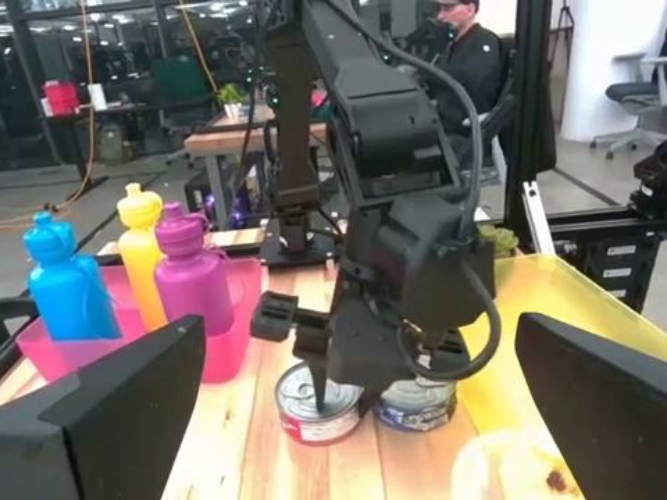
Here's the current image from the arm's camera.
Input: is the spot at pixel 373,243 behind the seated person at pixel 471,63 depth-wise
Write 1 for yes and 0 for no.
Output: 0
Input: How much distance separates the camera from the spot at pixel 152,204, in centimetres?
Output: The spot at pixel 152,204 sits about 54.0 cm away.
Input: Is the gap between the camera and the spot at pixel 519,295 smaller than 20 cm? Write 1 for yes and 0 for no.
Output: 0
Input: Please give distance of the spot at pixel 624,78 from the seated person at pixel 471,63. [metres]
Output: ~2.467 m
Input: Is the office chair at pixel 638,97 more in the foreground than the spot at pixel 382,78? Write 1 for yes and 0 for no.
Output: 0
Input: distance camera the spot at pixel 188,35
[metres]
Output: Around 4.026 m.
